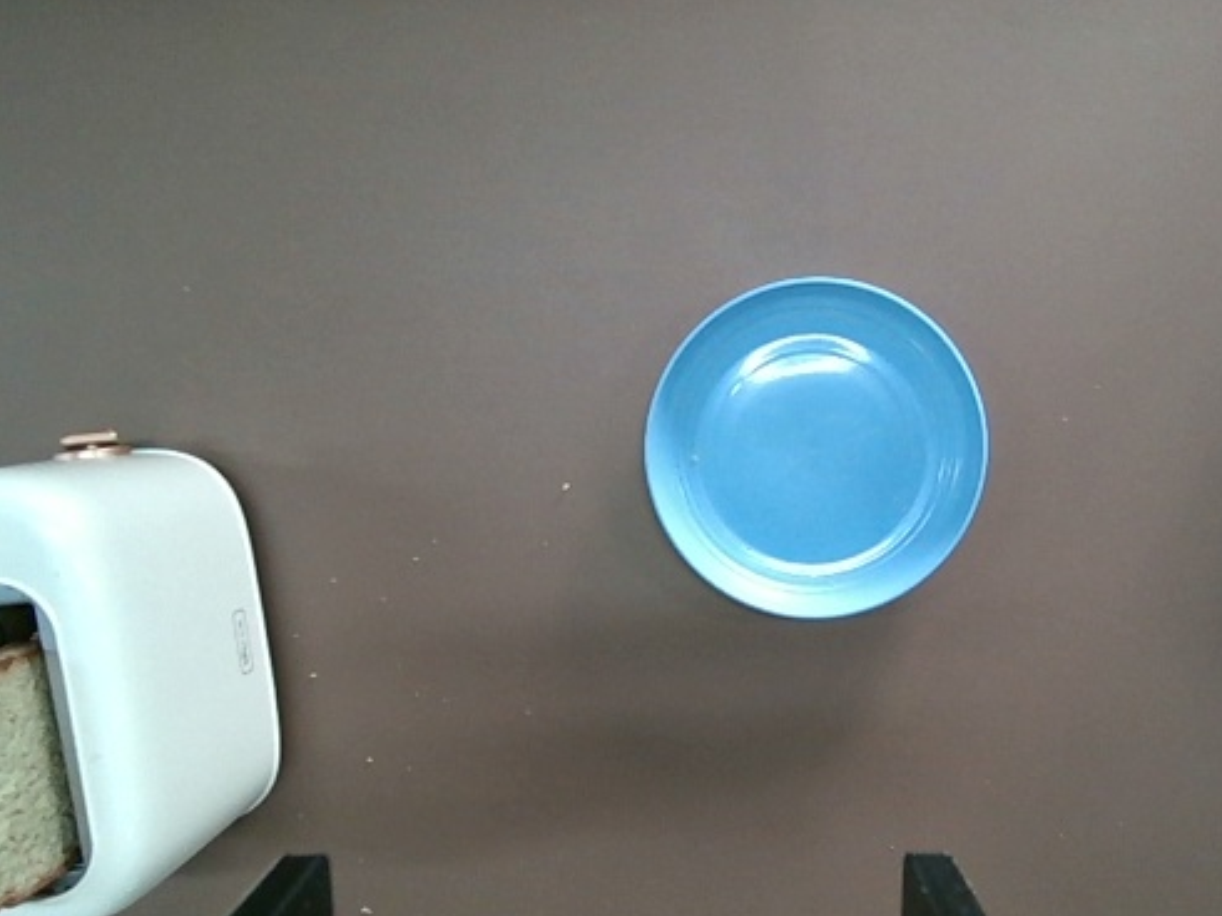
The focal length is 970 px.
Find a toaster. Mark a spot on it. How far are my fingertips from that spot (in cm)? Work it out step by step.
Where the fingertips would meet: at (622, 872), depth: about 16.4 cm
Toaster: at (108, 548), depth: about 45.3 cm
Ahead = object depth - fingertip depth = 45.3 - 16.4 = 28.9 cm
Right of the fingertips: about -26.1 cm
Down from the fingertips: about -4.3 cm
Distance = sqrt(ahead^2 + right^2 + down^2) = sqrt(28.9^2 + (-26.1)^2 + (-4.3)^2) = 39.2 cm
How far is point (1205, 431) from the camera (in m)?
0.579
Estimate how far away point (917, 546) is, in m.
0.572
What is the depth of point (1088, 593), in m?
0.590
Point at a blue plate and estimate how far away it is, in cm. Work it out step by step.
Position in the image: (815, 424)
Opposite edges: (645, 448), (986, 448)
Span in the image = 986 - 645 = 341 px
True span: about 19.8 cm
Distance = focal length * true span / span in the image = 970 * 19.8 / 341 = 56.3 cm
